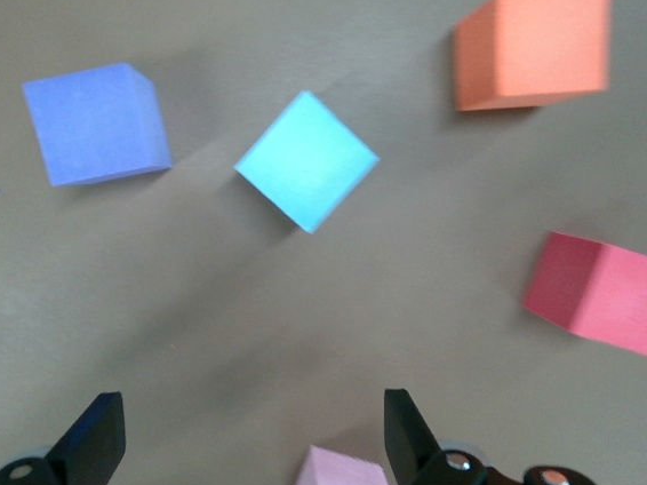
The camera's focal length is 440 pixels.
Q: Which sideways direction is away from the light blue block at (308, 160) for the gripper, left or right?
A: Left
Q: The pink cube at (586, 288) stays where it is. Does the light blue block at (308, 160) need to be moved left or right to reach it?
A: Right
Q: Going by the picture alone, is the pink cube at (586, 288) up or down from the light blue block at (308, 160)? One word.
A: Down
